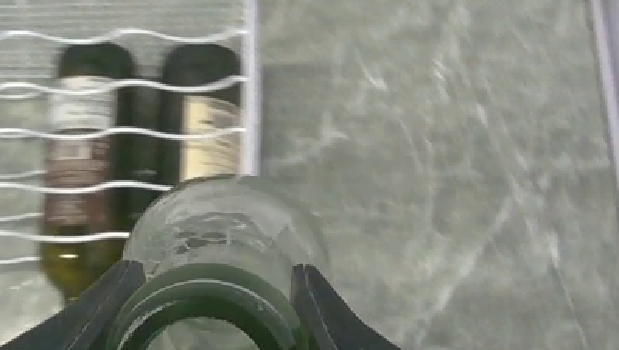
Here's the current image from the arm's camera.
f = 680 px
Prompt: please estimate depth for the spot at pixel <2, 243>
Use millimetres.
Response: 581mm from the camera.

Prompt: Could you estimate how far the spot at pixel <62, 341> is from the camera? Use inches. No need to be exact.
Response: I'd estimate 4in.

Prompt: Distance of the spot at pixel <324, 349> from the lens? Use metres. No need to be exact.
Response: I'd estimate 0.09m.

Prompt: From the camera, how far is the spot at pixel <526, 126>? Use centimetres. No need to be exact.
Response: Its depth is about 65cm.

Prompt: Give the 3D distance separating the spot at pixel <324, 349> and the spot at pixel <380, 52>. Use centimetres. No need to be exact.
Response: ~59cm

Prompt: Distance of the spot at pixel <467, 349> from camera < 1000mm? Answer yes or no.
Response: Yes.

